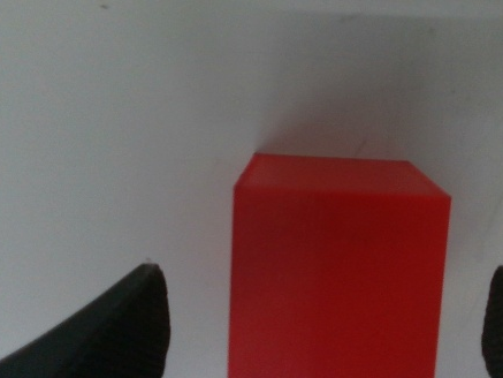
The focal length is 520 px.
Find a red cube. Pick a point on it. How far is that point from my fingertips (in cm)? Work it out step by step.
Where the fingertips would meet: pixel (326, 308), depth ≈ 11.9 cm
Red cube: pixel (338, 269), depth ≈ 11.9 cm
Forward = object depth - fingertip depth = 11.9 - 11.9 = 0.0 cm
Right of the fingertips ≈ 0.3 cm
Down from the fingertips ≈ -0.9 cm
Total distance = √(forward² + right² + down²) = √(0.0² + 0.3² + (-0.9)²) = 0.9 cm
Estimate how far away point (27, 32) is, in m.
0.155
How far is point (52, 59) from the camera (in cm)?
15.7
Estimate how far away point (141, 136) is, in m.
0.162
